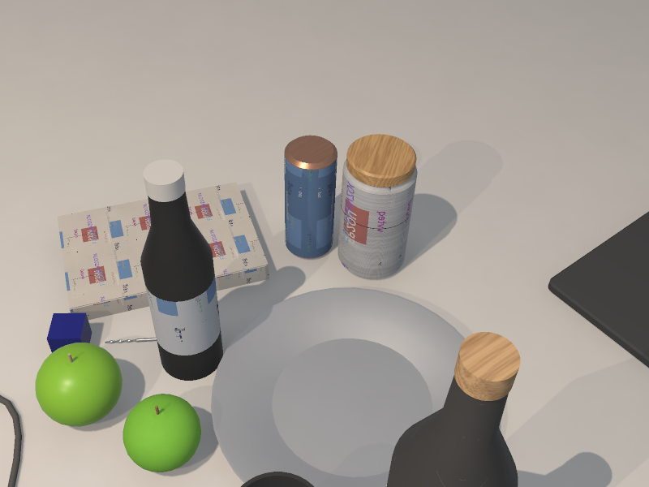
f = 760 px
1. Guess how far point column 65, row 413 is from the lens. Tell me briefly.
The depth is 25.1 inches.
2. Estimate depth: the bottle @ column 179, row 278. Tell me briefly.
Around 24.2 inches.
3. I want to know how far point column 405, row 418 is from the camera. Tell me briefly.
Roughly 27.1 inches from the viewpoint.
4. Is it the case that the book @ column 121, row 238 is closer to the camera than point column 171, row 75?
yes
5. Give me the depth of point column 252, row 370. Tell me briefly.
Somewhere near 28.0 inches.
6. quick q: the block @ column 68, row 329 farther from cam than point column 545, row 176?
no
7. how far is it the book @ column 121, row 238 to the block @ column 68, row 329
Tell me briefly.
Close to 5.3 inches.
